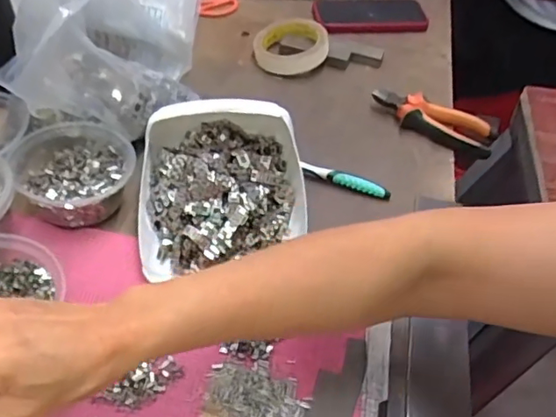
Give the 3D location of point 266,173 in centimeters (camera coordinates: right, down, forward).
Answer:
(-1.2, -3.4, 54.8)

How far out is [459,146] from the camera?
2.129 ft

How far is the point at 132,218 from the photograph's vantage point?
0.557 metres

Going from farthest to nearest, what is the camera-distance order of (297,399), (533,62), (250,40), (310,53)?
(533,62), (250,40), (310,53), (297,399)

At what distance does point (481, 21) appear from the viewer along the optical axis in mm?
1184

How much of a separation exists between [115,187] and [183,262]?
0.099m

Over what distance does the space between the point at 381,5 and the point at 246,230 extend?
1.731 feet

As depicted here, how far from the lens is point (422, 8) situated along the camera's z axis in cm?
85.6

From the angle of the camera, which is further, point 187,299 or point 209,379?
point 209,379

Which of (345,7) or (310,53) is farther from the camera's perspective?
(345,7)

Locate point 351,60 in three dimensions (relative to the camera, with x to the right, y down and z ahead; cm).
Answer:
(10.0, -20.3, 76.0)

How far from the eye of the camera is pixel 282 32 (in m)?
0.769

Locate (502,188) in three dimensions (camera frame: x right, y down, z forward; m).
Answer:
(0.342, -0.030, 0.851)

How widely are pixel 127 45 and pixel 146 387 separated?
0.476 metres

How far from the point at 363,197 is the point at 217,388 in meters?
0.260

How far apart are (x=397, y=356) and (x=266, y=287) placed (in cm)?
16.2

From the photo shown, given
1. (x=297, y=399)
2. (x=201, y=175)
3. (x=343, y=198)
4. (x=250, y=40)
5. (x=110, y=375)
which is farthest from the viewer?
(x=250, y=40)

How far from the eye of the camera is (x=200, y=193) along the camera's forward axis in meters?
0.506

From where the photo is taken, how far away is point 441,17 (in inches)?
32.97

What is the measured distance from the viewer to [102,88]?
1.985 ft

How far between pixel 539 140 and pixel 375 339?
16.49 inches

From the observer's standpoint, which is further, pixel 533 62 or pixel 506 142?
pixel 533 62

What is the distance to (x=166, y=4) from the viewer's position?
696 mm
